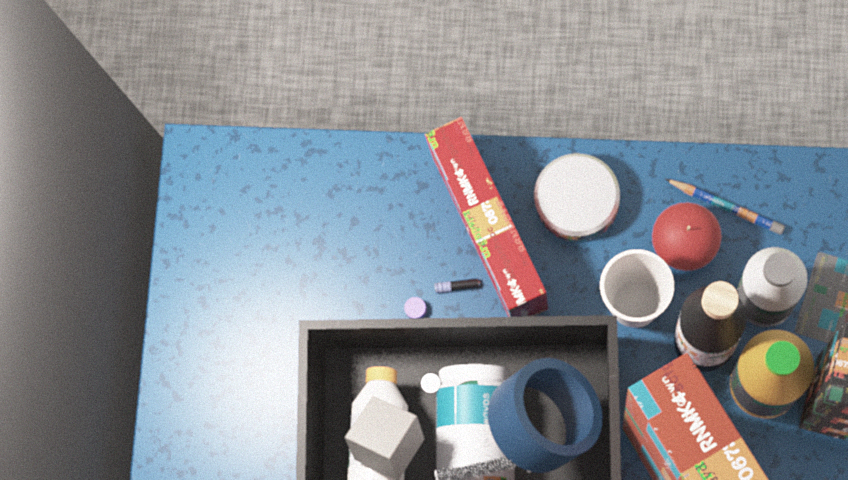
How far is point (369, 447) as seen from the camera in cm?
161.4

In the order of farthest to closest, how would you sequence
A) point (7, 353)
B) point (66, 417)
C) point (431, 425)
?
point (431, 425)
point (66, 417)
point (7, 353)

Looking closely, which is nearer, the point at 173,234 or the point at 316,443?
the point at 316,443

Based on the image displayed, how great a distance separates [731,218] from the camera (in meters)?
1.777

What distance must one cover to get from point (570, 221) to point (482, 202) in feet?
0.334

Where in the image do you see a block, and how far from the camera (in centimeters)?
[385, 437], 161.7 centimeters

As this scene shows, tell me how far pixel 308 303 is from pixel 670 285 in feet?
1.226

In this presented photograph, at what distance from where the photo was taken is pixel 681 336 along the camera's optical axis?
65.06 inches

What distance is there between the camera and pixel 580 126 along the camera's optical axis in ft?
9.072

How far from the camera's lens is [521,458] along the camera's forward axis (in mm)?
1625

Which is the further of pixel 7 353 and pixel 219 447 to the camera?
pixel 219 447

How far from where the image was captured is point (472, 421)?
1.678 metres

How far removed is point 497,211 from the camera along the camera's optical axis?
170.7 cm

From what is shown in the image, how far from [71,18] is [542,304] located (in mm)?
1407

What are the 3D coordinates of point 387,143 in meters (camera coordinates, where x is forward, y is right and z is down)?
(1.828, -0.038, -0.100)

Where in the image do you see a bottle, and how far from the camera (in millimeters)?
(772, 286), 1630 millimeters

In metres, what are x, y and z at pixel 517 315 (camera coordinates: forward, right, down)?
(1.732, 0.092, 0.074)

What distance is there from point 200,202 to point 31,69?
359mm

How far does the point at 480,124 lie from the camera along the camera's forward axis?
2781 millimetres
